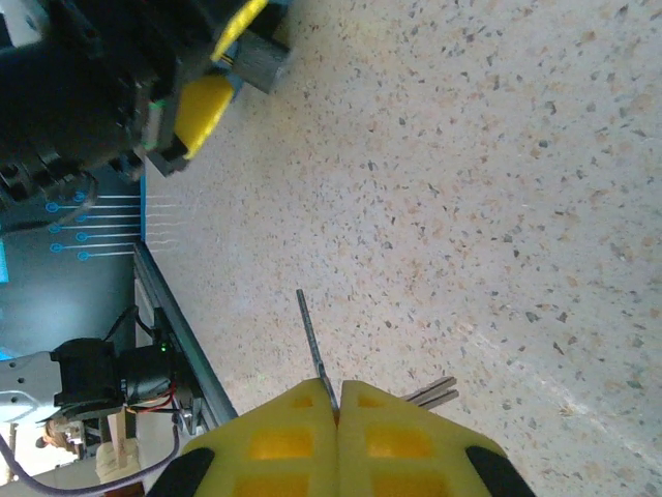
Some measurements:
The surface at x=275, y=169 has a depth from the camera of eleven inches.
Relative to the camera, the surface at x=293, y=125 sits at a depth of ten inches.
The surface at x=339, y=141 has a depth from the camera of eight inches.
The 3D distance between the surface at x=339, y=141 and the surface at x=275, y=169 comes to three inches.
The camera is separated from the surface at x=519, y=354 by five inches.
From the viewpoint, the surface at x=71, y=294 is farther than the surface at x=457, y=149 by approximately twenty-three inches.
